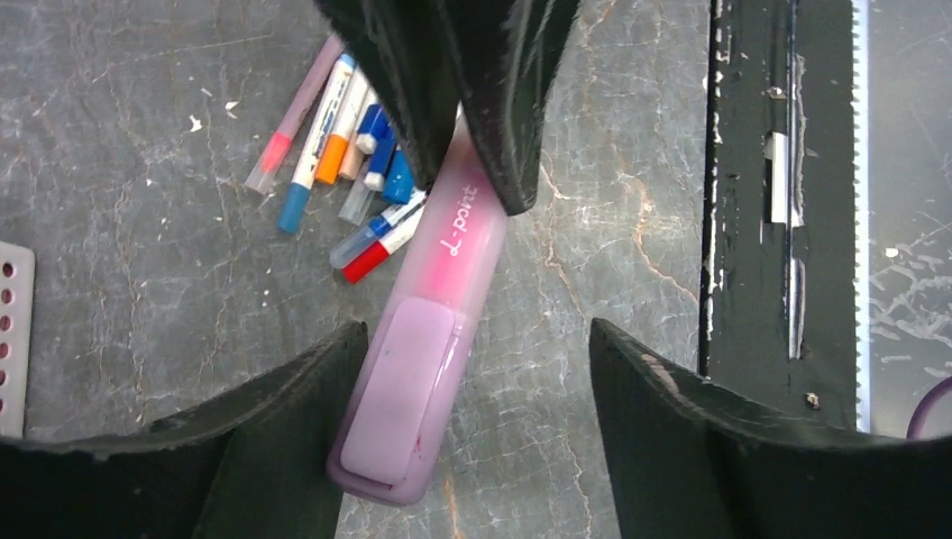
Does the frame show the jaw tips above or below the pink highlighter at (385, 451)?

Above.

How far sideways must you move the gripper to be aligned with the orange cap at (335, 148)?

Left 91 millimetres.

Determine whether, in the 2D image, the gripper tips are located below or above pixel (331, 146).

Below.

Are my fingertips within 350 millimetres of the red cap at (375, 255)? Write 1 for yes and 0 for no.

1

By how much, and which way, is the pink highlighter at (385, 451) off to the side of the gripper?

Left 19 millimetres.

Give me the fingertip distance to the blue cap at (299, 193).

203 millimetres.

